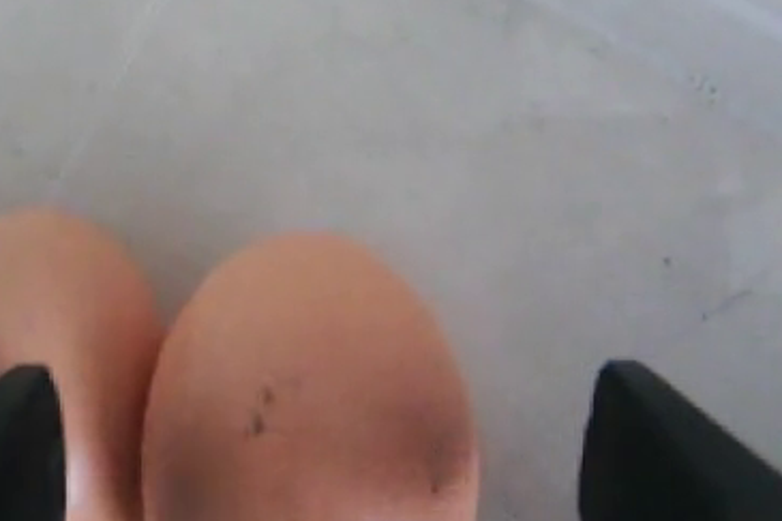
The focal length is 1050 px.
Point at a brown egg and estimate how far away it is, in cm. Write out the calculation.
Location: (311, 459)
Edge pixels: (144, 471), (478, 471)
Apparent size = 478 − 144 = 334 px
True size ≈ 4.1 cm
Distance from the camera = focal length × true size ÷ apparent size = 1050 × 4.1 ÷ 334 = 12.9 cm
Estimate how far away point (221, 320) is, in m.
0.128
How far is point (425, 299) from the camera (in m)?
0.164
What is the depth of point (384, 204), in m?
0.167
